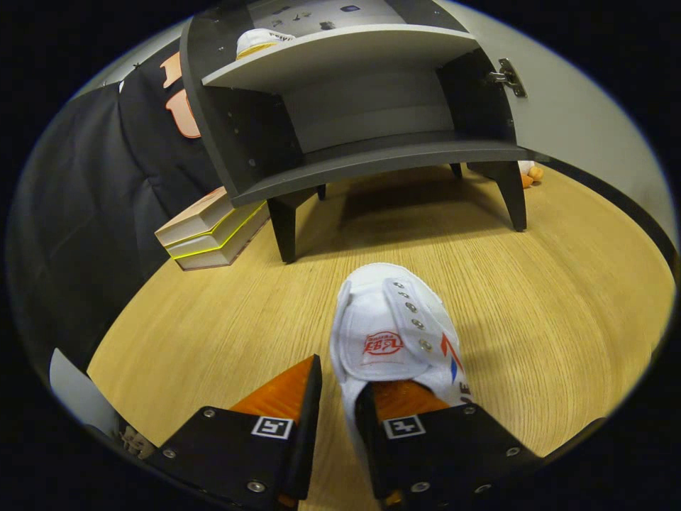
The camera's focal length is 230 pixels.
Is it more than 100 centimetres from the camera to the dark grey shoe cabinet near [358, 121]? No
I wonder if the spot at [172, 134] is further away from the camera than the spot at [413, 151]. Yes
If you measured from the camera, would the spot at [272, 414] or the spot at [477, 260] be closer? The spot at [272, 414]
The spot at [433, 220] or the spot at [460, 145], which one's closer? The spot at [460, 145]
camera to the spot at [434, 242] distance pls
Measure in centimetres. 25.1 centimetres
Kindly provide the distance between the dark grey shoe cabinet near [358, 121] and the spot at [477, 260]. Measure in centimetres. 38.1 centimetres
